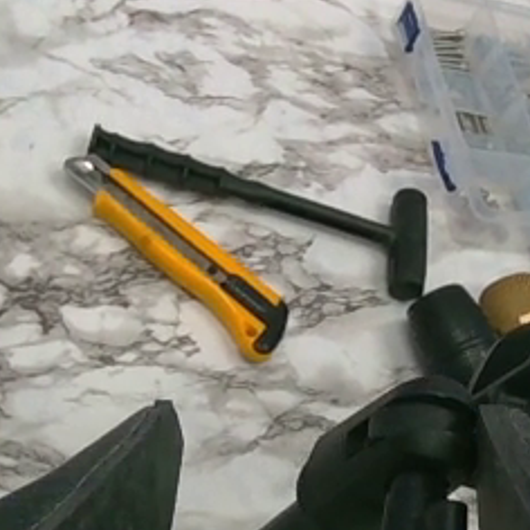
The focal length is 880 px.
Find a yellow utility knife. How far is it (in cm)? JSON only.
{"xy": [174, 245], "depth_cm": 45.7}
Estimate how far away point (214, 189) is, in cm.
49.5
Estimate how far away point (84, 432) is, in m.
0.405
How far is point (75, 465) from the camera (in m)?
0.116
